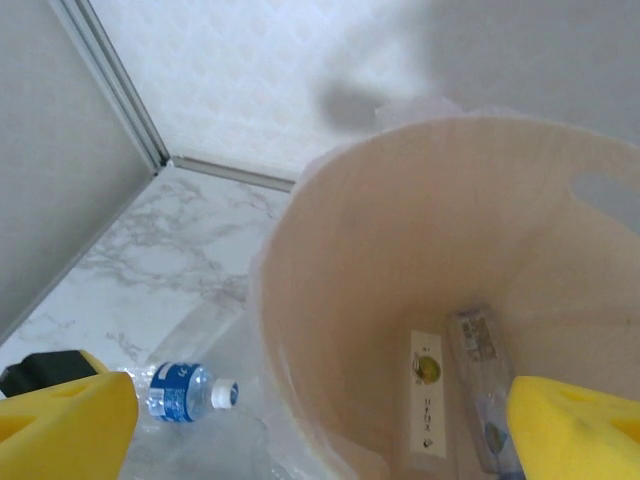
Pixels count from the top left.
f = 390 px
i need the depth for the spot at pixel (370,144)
The camera is 27.2 cm from the spot at pixel (370,144).
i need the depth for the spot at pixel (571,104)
The camera is 41.8 cm from the spot at pixel (571,104).
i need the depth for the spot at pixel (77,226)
The camera is 70.1 cm from the spot at pixel (77,226).
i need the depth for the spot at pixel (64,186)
The camera is 66.1 cm from the spot at pixel (64,186).
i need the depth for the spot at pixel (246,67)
The camera is 55.6 cm from the spot at pixel (246,67).
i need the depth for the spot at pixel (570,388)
The camera is 8.2 cm from the spot at pixel (570,388).
